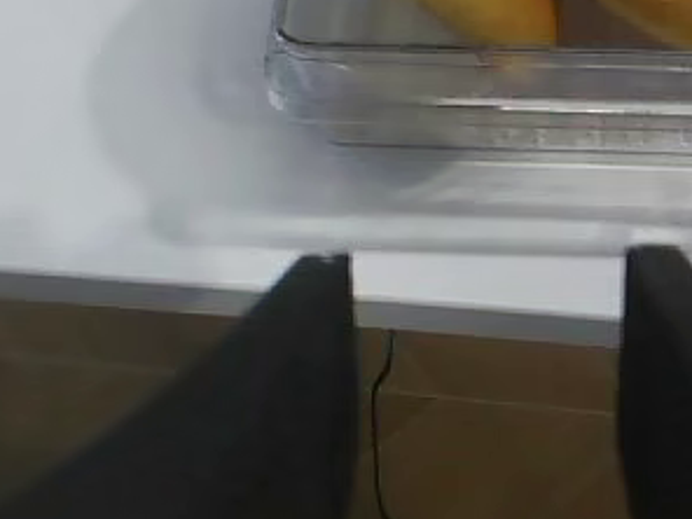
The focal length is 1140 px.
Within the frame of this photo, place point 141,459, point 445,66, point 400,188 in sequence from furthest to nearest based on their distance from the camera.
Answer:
point 400,188, point 445,66, point 141,459

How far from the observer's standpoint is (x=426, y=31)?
1.064ft

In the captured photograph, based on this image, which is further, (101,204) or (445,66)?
(101,204)

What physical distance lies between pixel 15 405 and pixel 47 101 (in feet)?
2.94

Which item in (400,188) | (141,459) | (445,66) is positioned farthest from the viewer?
(400,188)

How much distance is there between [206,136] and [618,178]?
0.12 m

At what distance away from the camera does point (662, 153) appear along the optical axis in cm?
31.3

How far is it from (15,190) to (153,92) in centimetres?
4.7

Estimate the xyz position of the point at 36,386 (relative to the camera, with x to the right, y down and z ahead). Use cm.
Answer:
(-30.2, 12.1, 120.4)

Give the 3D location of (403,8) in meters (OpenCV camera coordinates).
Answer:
(0.017, -0.075, 0.340)

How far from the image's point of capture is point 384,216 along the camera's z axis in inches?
12.57

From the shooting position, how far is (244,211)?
0.33 metres

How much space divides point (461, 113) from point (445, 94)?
1.0 cm

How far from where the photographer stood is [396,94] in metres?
0.29

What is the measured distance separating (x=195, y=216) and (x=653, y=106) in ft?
0.43

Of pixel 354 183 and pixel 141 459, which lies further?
pixel 354 183

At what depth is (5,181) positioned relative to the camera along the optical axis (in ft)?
1.10

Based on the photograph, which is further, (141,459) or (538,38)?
(538,38)

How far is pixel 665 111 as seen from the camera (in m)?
0.28

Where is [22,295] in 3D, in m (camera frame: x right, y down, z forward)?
(-0.087, 0.009, 0.330)

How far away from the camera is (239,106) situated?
342 mm

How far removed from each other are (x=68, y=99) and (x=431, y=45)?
0.12 meters

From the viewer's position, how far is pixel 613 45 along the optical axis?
304 mm
